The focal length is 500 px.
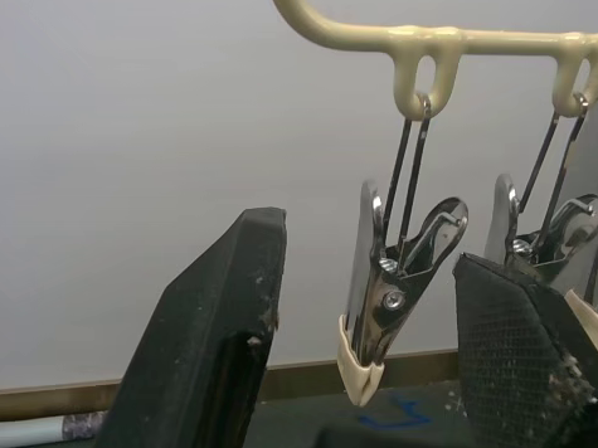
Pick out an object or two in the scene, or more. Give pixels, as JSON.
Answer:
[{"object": "end clip", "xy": [394, 288]}]

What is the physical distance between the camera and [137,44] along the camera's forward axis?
0.560 metres

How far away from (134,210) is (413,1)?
443mm

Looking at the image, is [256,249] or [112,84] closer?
[256,249]

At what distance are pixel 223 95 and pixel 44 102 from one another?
198 mm

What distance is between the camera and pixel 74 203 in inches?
25.28

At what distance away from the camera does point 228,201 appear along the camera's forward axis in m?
0.678

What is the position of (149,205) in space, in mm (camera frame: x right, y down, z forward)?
(-196, -24, 663)

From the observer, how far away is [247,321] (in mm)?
67

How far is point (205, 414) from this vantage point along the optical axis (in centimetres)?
6.3

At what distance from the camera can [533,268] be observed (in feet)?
0.699

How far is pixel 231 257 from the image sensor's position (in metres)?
0.077

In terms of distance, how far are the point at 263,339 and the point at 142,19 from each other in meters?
0.564

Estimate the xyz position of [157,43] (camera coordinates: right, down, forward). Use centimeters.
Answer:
(-15.8, -20.3, 56.5)

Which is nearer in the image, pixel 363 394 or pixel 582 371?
pixel 582 371

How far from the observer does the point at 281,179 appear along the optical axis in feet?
2.206

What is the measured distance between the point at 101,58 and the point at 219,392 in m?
0.576

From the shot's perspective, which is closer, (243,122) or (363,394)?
(363,394)
